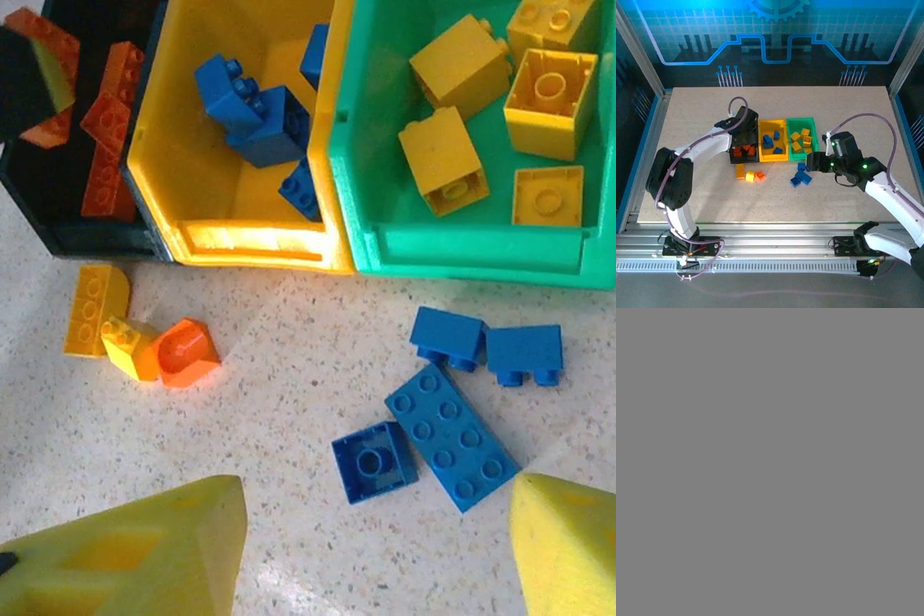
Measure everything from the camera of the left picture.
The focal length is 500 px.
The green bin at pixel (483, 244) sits 8.6 inches from the camera.
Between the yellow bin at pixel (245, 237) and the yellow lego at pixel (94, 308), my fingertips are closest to the yellow bin.
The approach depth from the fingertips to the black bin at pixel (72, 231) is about 10.0 inches.
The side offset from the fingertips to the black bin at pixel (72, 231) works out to 7.9 inches to the left.
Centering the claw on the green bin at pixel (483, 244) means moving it 1.9 inches to the right and 0.1 inches up.
